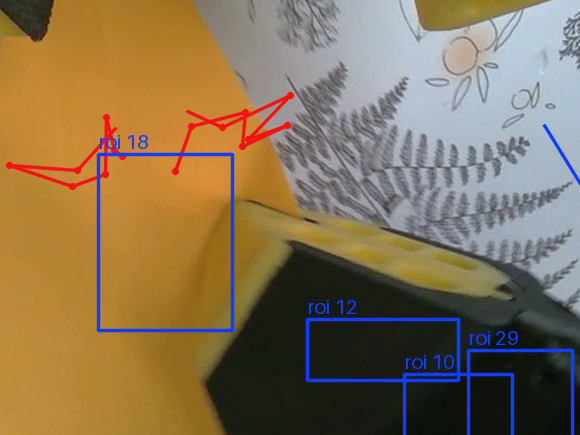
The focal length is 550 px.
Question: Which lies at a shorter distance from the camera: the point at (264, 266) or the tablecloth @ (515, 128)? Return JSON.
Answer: {"estimate": "point at (264, 266)"}

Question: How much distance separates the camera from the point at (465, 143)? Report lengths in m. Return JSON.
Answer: {"estimate_m": 0.174}

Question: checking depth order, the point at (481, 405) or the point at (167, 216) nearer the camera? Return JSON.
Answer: {"estimate": "point at (481, 405)"}

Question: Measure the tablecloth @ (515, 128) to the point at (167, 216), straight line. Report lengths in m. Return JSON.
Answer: {"estimate_m": 0.110}

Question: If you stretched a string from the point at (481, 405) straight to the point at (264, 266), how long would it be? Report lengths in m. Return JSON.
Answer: {"estimate_m": 0.042}

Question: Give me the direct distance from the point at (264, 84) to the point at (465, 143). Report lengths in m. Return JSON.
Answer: {"estimate_m": 0.065}

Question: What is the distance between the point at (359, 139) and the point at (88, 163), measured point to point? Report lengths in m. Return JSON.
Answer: {"estimate_m": 0.080}

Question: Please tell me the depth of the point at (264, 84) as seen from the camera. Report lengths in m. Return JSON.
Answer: {"estimate_m": 0.156}

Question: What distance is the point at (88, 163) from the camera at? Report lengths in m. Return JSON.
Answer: {"estimate_m": 0.148}

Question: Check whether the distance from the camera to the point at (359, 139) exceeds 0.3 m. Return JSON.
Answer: {"estimate": false}

